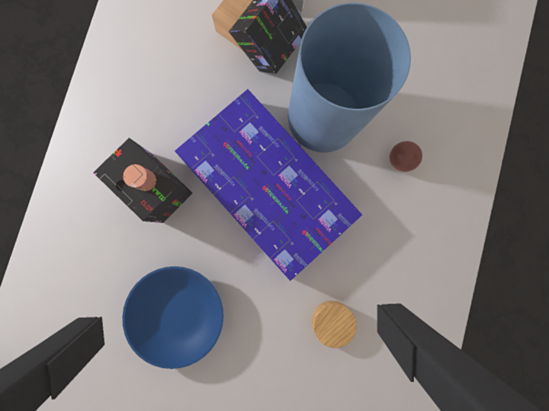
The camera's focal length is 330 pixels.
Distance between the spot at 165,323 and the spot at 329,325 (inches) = 9
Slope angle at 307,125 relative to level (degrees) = 90
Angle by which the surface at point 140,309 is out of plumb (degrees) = 48
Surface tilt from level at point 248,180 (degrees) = 0
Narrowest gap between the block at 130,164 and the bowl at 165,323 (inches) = 2
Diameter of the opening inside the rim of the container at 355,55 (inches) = 4
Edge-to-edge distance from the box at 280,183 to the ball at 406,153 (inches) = 3
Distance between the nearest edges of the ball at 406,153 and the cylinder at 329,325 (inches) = 8
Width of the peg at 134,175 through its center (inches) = 1
